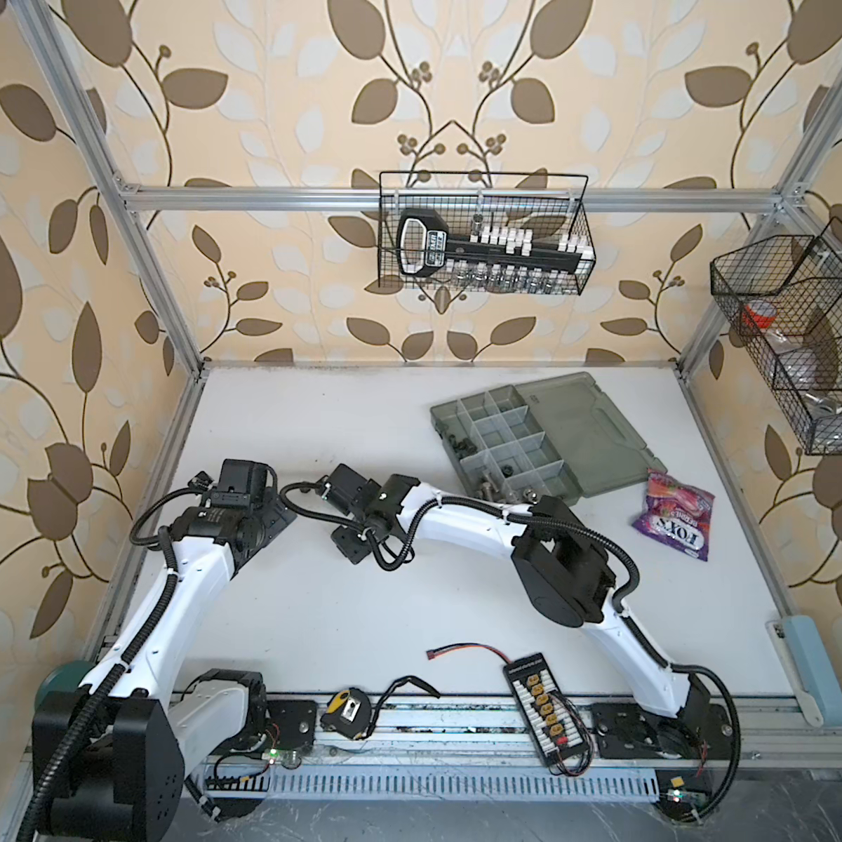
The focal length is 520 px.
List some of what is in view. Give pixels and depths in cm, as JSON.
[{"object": "grey compartment organizer box", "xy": [566, 431], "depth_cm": 109.0}, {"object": "yellow black tape measure", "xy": [347, 704], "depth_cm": 75.0}, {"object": "red black cable", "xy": [437, 650], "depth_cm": 82.7}, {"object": "black charger board", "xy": [530, 678], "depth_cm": 77.9}]
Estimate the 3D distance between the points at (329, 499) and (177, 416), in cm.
62.0
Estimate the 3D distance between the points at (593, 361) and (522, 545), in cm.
80.4
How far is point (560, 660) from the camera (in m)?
0.814
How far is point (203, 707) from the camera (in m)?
0.569
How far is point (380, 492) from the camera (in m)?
0.716
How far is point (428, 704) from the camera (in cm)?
78.5
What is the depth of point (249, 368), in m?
1.227
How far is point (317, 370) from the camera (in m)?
1.225
